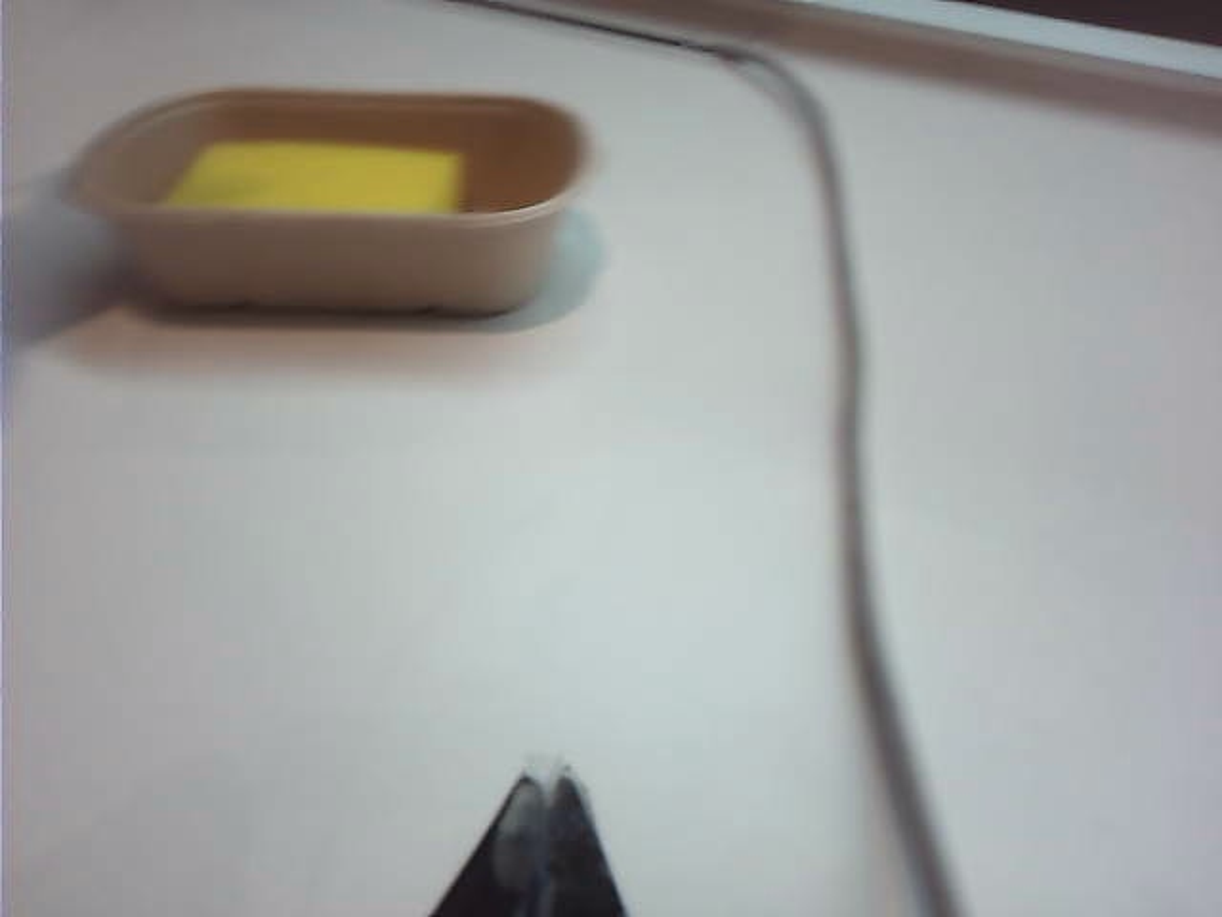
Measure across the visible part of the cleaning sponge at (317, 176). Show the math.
True size ≈ 11.1 cm
Edges: (185, 171), (463, 182)
Apparent size = √((463 − 185)² + (182 − 171)²) = 278 px
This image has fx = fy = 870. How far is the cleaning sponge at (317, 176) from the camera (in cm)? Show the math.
Depth = focal length × true size ÷ apparent size = 870 × 11.1 ÷ 278 = 34.7 cm
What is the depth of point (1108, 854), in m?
0.189
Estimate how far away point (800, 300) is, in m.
0.344
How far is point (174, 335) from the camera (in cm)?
32.3
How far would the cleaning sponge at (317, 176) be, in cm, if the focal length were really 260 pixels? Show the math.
Depth = focal length × true size ÷ apparent size = 260 × 11.1 ÷ 278 = 10.4 cm
